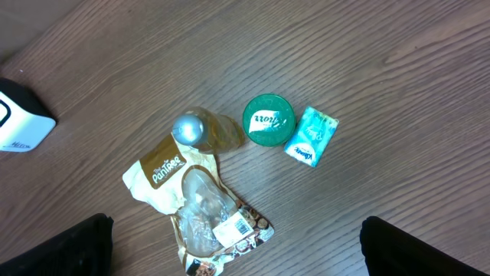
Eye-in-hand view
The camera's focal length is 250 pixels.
Question: Please work out how wide the green-lidded jar is. Use millimetres. Answer in JSON.
Answer: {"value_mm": 63}

Question: Compare the depth of the green-lidded jar and the teal wipes packet. Which is farther? Answer in JSON.
Answer: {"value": "teal wipes packet"}

Question: How much is the distance from the teal wipes packet at (307, 144) to the green-lidded jar at (269, 119) in millimetres? Answer in JSON.
Answer: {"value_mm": 85}

